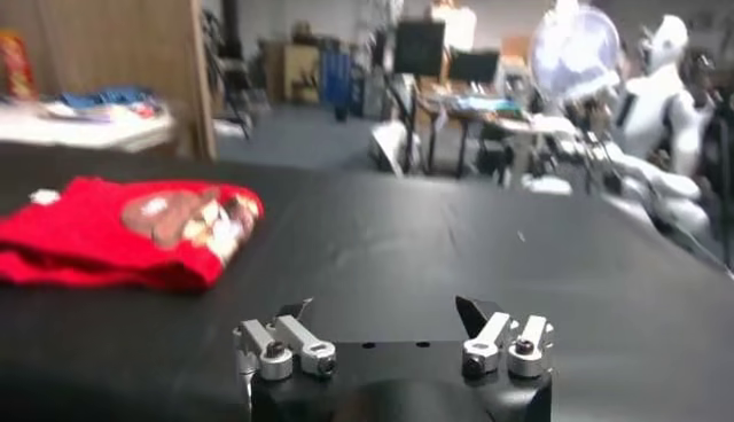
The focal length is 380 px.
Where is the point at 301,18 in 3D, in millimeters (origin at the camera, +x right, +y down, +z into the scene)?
(-950, -2739, 5189)

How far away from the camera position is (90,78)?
147.5cm

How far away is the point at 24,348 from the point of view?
12.19 inches

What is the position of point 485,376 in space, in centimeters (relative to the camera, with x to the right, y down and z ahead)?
(4.5, 6.2, 14.6)

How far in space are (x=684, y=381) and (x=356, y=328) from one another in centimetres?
31.3

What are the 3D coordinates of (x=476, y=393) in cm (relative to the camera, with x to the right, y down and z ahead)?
(3.9, 6.4, 13.6)

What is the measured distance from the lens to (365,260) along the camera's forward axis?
529 mm

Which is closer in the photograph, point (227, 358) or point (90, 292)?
point (227, 358)

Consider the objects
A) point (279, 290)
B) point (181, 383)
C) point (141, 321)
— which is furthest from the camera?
point (279, 290)

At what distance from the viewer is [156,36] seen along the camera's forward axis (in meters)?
1.436

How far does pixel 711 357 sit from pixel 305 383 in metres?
0.461

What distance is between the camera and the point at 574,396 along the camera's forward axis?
32.0 centimetres

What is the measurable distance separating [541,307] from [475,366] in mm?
348

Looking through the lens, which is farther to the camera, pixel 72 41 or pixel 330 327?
pixel 72 41

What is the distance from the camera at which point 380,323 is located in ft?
1.284

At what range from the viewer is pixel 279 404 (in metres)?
0.136

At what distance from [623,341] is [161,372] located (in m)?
0.454

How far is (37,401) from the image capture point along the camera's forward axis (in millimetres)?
264

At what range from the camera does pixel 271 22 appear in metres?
5.223

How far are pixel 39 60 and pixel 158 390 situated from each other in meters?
1.804

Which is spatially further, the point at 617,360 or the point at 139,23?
the point at 139,23

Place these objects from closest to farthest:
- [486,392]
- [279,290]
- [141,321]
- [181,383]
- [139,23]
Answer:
1. [486,392]
2. [181,383]
3. [141,321]
4. [279,290]
5. [139,23]

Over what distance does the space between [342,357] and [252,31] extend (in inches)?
235.51
